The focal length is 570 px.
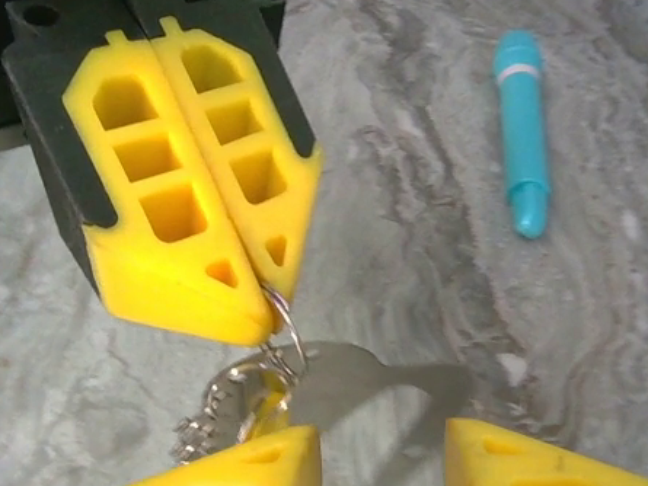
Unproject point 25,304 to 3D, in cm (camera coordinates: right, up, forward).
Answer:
(-16.1, -3.4, 32.4)

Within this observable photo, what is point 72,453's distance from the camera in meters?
0.277

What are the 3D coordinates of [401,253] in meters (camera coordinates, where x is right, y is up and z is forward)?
(0.052, -0.007, 0.377)

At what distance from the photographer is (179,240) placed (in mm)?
109

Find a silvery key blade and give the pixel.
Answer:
(219, 412)

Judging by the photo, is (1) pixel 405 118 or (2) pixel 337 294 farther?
(1) pixel 405 118

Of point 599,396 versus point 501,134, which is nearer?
point 599,396

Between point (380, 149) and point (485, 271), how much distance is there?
131 mm

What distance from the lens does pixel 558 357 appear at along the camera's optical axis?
33.9 centimetres

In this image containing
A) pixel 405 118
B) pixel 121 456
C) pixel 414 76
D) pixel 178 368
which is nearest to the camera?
pixel 121 456

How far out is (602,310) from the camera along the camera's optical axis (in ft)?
1.197

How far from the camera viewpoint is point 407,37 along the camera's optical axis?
0.559 meters

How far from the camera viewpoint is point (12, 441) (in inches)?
10.94

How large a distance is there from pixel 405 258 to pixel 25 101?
293mm

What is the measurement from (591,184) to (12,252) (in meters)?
0.417

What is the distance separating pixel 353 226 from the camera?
389mm

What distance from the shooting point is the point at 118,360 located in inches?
12.16

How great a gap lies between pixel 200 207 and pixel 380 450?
0.715 ft
